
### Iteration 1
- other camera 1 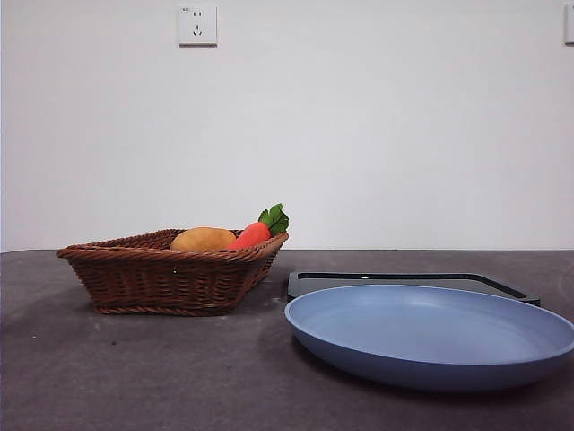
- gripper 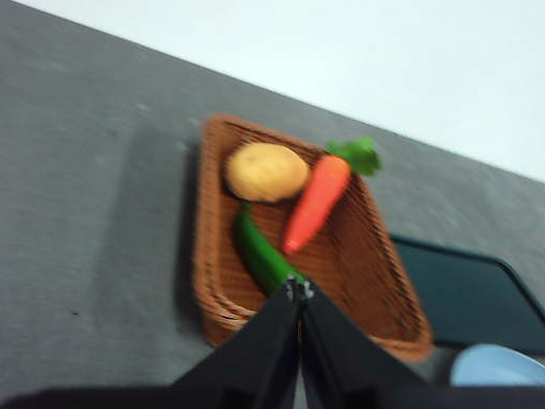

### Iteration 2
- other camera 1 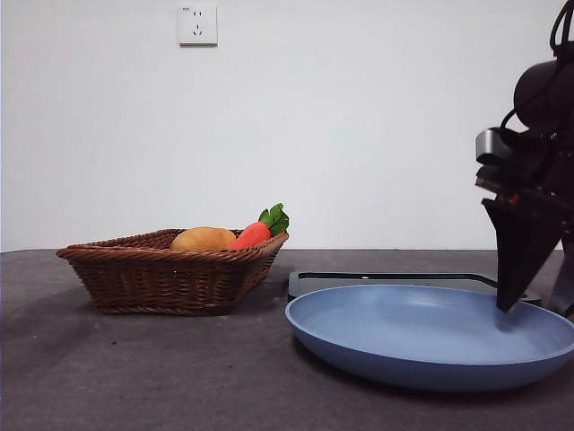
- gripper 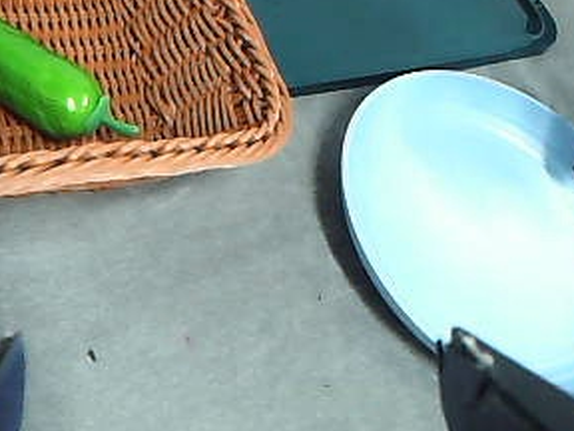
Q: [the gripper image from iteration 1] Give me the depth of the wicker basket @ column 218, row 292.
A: Depth: 32.0 cm.
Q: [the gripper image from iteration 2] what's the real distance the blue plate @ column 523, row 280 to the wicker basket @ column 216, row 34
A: Just about 20.8 cm.
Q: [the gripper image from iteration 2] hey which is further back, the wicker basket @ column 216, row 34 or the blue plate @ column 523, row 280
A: The blue plate is farther.
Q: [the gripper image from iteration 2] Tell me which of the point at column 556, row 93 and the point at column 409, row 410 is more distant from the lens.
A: The point at column 556, row 93 sits farther back.
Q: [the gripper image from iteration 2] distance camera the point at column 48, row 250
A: 37.3 cm or so.
